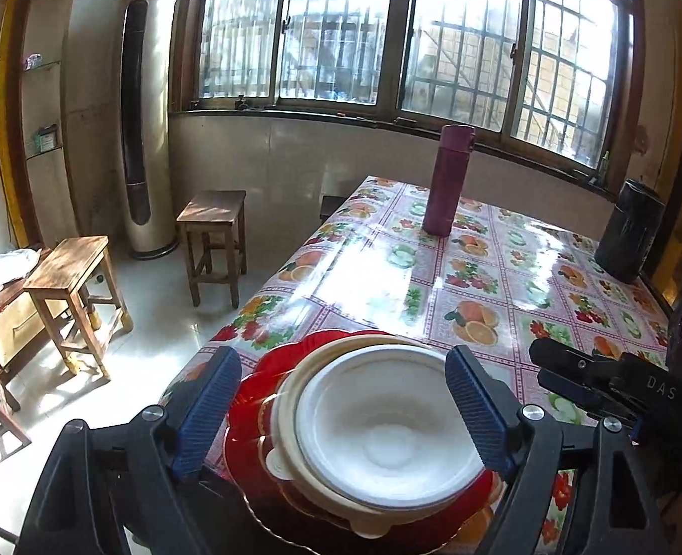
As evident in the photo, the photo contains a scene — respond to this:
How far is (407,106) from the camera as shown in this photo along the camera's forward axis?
4.692 feet

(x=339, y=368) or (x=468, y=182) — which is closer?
(x=339, y=368)

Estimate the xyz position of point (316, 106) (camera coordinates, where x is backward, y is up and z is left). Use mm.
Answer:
(-1478, 918, 132)

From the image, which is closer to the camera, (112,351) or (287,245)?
(112,351)

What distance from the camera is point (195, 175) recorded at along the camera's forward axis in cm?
176.0

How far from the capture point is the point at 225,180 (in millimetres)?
1728

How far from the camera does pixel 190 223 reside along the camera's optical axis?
1.168 meters

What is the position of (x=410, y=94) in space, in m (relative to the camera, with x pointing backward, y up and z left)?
(-1.397, 0.961, -0.370)

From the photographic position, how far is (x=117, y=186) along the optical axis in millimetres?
1473

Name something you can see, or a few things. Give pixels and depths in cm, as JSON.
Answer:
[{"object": "stacked white bowl", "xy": [383, 433], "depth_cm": 21.3}, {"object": "maroon flask", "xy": [448, 180], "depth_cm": 53.7}]

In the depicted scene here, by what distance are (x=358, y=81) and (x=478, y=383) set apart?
167.4 cm

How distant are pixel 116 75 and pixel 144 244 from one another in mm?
1062

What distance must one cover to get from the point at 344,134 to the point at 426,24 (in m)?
0.779

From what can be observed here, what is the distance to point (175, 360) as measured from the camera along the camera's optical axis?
44.54 inches

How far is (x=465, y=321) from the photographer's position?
381mm

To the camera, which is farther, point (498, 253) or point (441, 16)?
point (441, 16)

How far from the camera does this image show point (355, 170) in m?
1.495

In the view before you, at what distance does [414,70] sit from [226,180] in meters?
1.257
